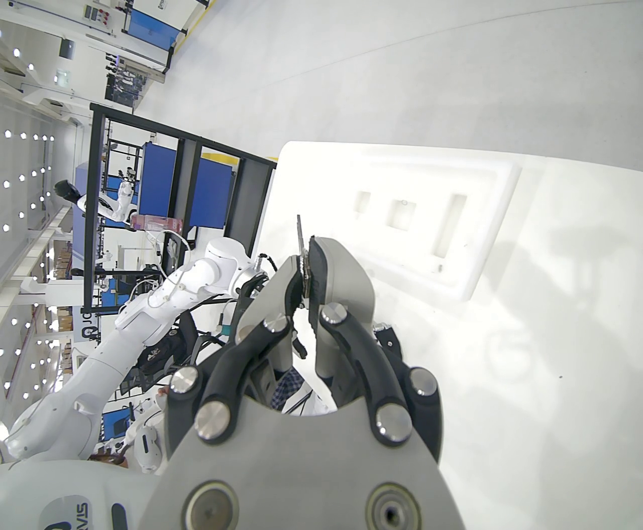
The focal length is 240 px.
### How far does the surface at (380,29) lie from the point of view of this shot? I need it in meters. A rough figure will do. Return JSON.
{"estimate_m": 1.27}

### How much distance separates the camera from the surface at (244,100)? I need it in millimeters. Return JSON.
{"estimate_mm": 2305}

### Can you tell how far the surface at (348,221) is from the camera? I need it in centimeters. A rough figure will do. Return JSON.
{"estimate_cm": 51}

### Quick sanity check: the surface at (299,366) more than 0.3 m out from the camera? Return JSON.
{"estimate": true}

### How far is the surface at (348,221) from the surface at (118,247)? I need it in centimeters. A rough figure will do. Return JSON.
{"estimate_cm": 541}

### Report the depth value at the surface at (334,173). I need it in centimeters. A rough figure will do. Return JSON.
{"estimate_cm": 58}

